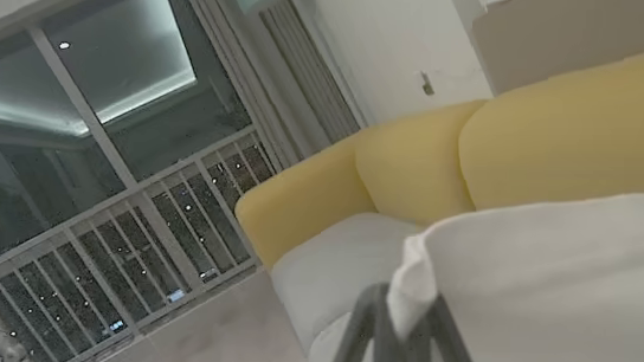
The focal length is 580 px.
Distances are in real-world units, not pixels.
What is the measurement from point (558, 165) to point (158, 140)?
10.408ft

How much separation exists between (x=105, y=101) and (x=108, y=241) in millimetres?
879

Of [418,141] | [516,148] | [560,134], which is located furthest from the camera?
[418,141]

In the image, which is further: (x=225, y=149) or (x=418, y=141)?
(x=225, y=149)

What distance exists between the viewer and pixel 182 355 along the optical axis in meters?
3.331

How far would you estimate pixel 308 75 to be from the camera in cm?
373.7

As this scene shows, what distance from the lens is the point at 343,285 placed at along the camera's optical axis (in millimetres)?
1760

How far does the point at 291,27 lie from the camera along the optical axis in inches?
146.25

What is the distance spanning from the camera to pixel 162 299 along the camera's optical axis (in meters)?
3.868

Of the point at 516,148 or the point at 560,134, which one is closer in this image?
the point at 560,134

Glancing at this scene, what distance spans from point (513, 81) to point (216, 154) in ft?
8.139

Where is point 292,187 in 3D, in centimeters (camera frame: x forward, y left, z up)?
(281.7, 13.1, -3.5)

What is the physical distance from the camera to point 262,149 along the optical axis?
393.5 centimetres

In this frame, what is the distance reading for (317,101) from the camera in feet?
12.328

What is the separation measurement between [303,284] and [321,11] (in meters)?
1.765

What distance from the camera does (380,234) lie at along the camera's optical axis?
84.68 inches

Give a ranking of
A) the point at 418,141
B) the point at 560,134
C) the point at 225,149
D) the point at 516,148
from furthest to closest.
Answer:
the point at 225,149 → the point at 418,141 → the point at 516,148 → the point at 560,134

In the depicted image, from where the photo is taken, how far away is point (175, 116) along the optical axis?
391.9 centimetres

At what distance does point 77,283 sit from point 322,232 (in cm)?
185.7

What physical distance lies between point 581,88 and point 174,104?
10.435 feet

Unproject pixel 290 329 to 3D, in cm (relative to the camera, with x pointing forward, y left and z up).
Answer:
(278.0, 15.0, -71.9)

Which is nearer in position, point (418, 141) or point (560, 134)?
point (560, 134)

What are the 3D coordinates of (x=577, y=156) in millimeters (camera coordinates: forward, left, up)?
(1041, -474, 48)
